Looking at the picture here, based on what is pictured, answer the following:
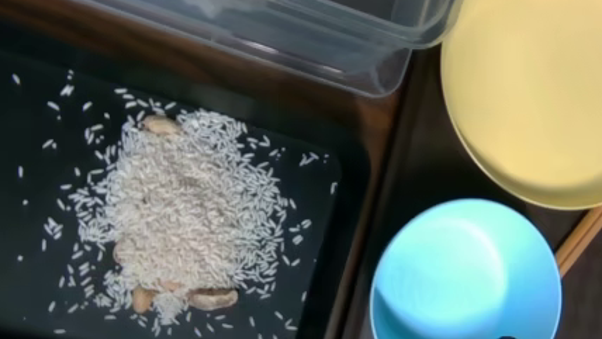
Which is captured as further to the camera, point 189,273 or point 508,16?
point 508,16

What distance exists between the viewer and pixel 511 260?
295 millimetres

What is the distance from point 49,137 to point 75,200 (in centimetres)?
4.0

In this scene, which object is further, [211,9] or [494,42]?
[494,42]

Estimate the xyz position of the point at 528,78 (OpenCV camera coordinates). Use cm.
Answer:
(15.9, -6.4, 30.9)

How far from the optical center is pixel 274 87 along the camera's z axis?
0.297 m

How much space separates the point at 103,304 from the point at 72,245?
4.0 centimetres

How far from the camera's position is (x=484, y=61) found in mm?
306

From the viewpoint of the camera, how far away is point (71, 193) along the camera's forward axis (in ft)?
0.931

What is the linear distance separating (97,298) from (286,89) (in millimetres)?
172

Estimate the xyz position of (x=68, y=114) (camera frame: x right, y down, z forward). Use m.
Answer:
(-0.136, -0.032, 0.287)

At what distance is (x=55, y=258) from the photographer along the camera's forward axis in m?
0.281

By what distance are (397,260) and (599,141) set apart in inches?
6.84

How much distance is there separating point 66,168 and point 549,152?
31.3 centimetres

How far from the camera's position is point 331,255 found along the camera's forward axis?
29.1 cm

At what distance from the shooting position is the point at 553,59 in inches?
12.24

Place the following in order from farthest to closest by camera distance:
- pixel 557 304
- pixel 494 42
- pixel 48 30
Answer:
pixel 494 42, pixel 48 30, pixel 557 304

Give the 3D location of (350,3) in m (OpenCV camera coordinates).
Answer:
(0.033, -0.107, 0.302)

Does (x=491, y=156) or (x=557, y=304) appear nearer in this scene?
(x=557, y=304)

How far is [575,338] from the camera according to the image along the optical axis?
303mm

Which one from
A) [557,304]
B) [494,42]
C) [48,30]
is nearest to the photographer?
[557,304]

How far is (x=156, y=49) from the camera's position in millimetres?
292

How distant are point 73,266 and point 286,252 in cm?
12.6
